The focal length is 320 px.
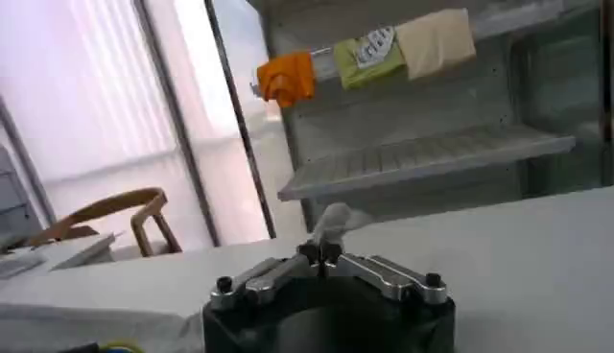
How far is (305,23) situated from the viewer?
133.6 centimetres

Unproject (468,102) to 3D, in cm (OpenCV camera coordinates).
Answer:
(62.8, -32.0, 125.5)

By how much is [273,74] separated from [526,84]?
0.92 m

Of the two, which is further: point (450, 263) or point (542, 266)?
point (450, 263)

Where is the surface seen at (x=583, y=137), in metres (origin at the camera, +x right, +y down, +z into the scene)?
(0.756, -0.125, 0.870)

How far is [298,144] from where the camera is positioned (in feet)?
4.72

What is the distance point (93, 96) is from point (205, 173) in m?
0.83

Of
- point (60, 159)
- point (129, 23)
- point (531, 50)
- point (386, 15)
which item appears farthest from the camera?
point (60, 159)

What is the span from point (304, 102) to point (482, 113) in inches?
28.46

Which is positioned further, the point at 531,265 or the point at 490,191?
the point at 490,191

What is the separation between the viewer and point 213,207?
1.90 m

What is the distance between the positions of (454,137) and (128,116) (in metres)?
1.78

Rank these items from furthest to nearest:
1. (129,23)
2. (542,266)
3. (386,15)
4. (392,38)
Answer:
(129,23)
(386,15)
(392,38)
(542,266)

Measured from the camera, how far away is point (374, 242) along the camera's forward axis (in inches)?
17.64

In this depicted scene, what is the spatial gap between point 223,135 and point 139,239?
0.69 metres

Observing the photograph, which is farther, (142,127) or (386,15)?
(142,127)

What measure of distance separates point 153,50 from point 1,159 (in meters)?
1.33

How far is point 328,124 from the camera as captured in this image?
4.561 feet

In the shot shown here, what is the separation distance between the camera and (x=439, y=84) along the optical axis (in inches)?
49.64

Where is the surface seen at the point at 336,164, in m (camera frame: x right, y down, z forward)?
(0.102, -0.073, 1.270)

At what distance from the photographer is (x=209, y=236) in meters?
1.96

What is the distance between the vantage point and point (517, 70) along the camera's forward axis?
1165mm

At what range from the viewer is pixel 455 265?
35.2 cm
